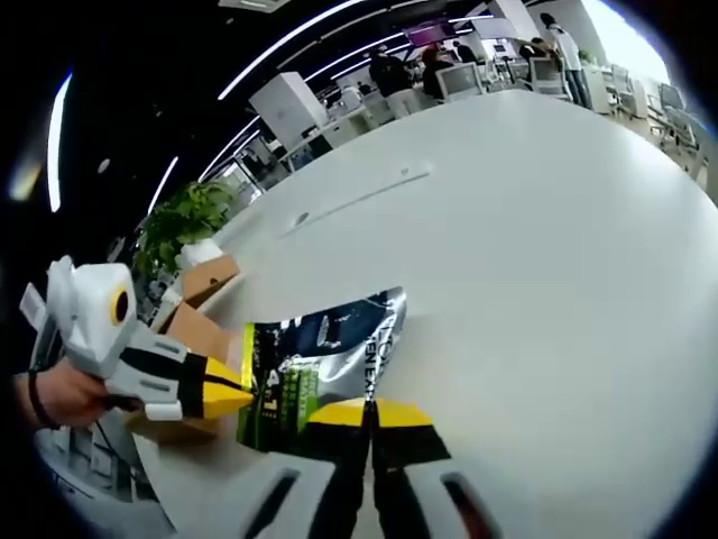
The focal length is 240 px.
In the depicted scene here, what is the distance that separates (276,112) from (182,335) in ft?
18.714

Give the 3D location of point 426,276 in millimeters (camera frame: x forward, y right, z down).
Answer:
(184, 46, -10)

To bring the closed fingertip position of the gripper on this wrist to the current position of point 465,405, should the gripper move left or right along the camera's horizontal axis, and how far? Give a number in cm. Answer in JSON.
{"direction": "right", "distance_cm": 4.1}

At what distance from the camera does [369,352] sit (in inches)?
5.16

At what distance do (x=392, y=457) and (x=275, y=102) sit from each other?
5.905 metres

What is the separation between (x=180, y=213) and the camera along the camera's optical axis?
48.9 centimetres

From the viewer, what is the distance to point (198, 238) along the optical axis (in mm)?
538

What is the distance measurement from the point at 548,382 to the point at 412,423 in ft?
0.256

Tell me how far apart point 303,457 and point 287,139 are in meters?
5.769

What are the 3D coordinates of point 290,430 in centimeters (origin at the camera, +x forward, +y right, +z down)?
(12.9, -5.2, 9.3)

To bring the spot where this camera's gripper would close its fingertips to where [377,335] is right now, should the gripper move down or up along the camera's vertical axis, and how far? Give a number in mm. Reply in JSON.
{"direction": "up", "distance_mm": 29}

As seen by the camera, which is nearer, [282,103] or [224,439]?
[224,439]

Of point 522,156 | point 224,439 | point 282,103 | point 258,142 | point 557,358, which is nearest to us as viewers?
point 557,358

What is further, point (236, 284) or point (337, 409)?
point (236, 284)

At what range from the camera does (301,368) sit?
0.148m

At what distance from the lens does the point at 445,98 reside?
5.504 ft

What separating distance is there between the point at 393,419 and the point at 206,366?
0.547ft

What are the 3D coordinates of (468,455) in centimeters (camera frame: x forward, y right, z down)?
(9.1, 5.1, 8.5)

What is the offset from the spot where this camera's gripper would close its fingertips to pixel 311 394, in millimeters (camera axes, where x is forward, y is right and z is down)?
(7, -48, 11)

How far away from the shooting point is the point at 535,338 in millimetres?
110

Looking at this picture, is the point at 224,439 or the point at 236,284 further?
the point at 236,284

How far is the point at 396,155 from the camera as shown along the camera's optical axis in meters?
0.411

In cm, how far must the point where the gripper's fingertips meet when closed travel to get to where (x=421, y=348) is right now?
3.4

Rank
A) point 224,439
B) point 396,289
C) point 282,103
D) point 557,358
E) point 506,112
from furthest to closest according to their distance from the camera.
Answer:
point 282,103
point 506,112
point 224,439
point 396,289
point 557,358

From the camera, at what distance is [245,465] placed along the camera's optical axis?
146 millimetres

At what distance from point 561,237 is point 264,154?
6214mm

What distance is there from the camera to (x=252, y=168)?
4.906 metres
